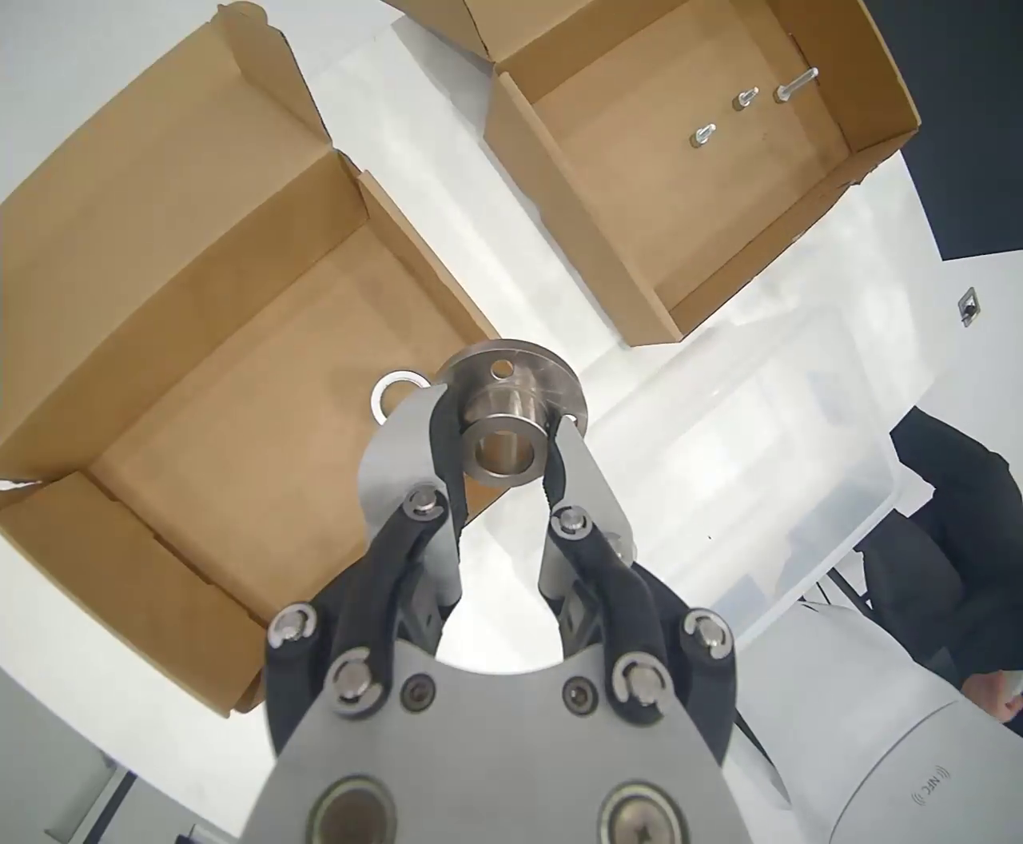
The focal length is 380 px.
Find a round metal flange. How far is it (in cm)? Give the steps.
Pixel: (509, 388)
Endpoints: (493, 340), (538, 476)
Size in pixels = √((538 − 493)² + (476 − 340)²) = 143 px
Physical size ≈ 4.9 cm
Depth = focal length × physical size / size in pixels = 380 × 4.9 / 143 = 13.0 cm
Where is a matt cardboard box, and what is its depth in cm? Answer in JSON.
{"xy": [211, 291], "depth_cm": 23.8}
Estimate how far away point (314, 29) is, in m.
0.265
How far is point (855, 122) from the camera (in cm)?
32.0
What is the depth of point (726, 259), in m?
0.340
